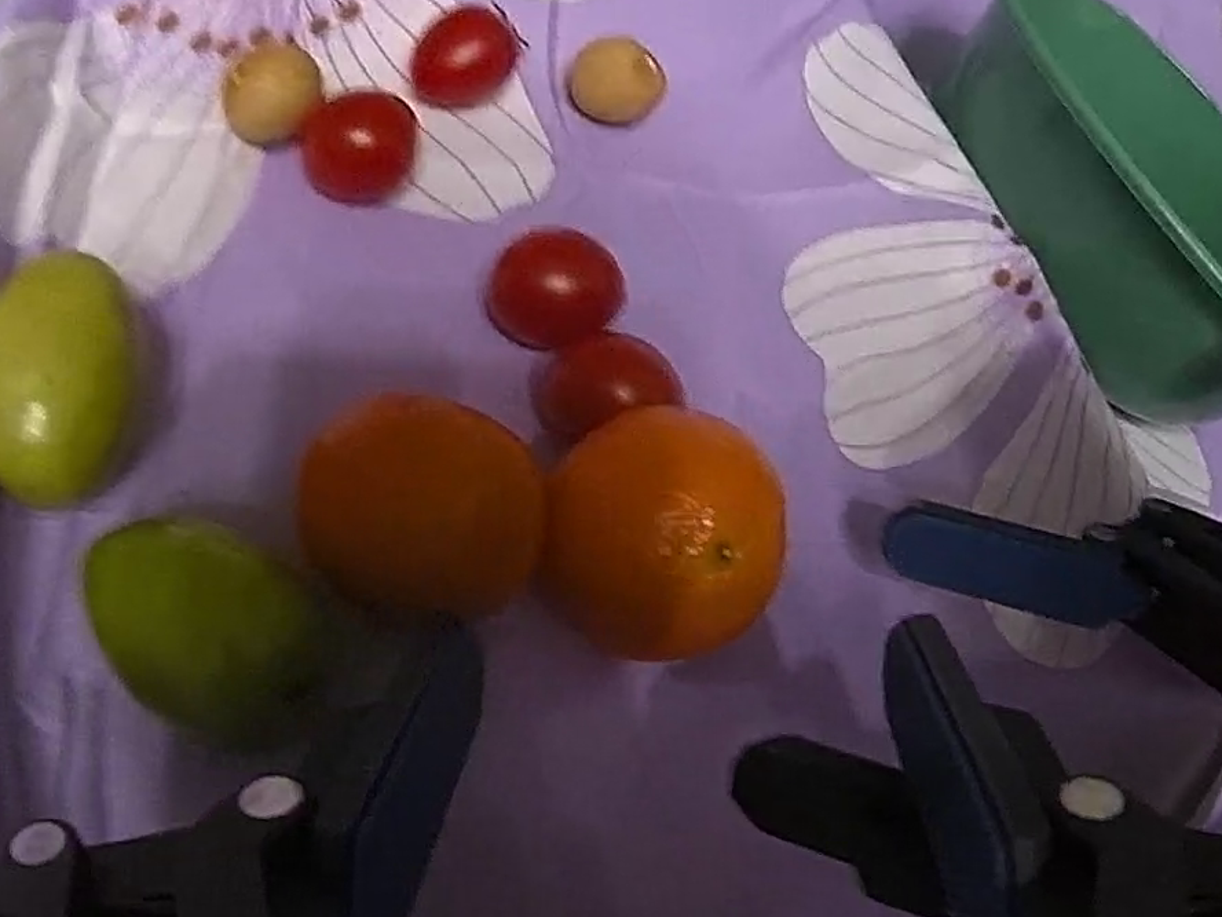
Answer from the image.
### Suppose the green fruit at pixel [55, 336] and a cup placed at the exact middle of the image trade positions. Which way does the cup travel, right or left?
Left

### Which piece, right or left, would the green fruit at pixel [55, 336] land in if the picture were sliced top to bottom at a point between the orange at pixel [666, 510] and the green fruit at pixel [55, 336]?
Left

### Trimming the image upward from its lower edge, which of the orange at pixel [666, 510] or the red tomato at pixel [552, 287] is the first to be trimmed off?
The orange

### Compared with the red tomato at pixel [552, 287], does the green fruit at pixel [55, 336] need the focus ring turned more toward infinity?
No

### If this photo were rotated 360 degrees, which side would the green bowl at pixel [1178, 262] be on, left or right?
Right

